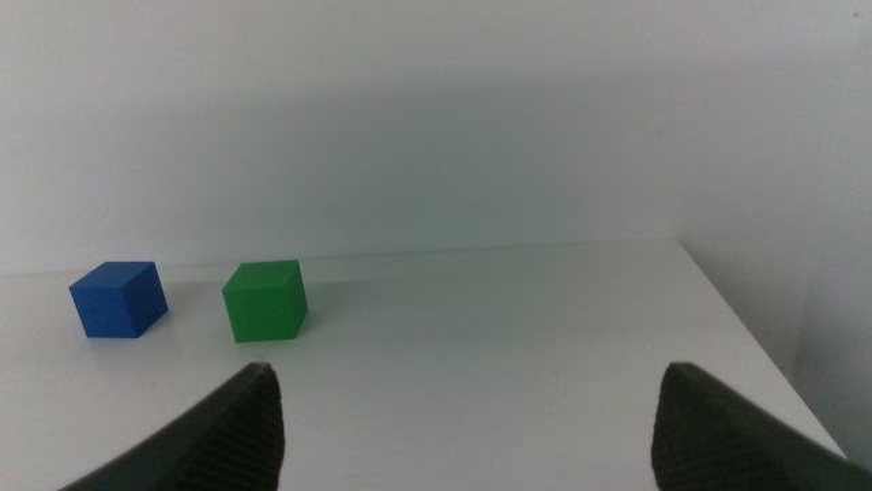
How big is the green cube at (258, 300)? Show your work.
Physical span: about 6.8 cm
Edge pixels: (226, 303), (306, 298)
Span in pixels = sqrt((306 - 226)^2 + (303 - 298)^2) = 80 px
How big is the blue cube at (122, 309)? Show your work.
Physical span: about 7.3 cm
Edge pixels: (108, 263), (131, 337)
Span in pixels = sqrt((131 - 108)^2 + (337 - 263)^2) = 77 px
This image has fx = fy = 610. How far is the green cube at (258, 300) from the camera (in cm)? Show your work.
Distance from the camera = focal length * physical span / span in pixels = 610 * 6.8 / 80 = 51.9 cm
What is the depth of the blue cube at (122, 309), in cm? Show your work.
Distance from the camera = focal length * physical span / span in pixels = 610 * 7.3 / 77 = 57.8 cm
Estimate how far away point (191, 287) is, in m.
0.63
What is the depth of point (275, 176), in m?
0.63
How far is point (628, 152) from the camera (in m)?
0.61
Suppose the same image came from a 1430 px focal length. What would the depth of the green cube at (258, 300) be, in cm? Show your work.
Distance from the camera = focal length * physical span / span in pixels = 1430 * 6.8 / 80 = 121.5 cm
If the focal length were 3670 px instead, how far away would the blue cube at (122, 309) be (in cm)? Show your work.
Distance from the camera = focal length * physical span / span in pixels = 3670 * 7.3 / 77 = 347.9 cm
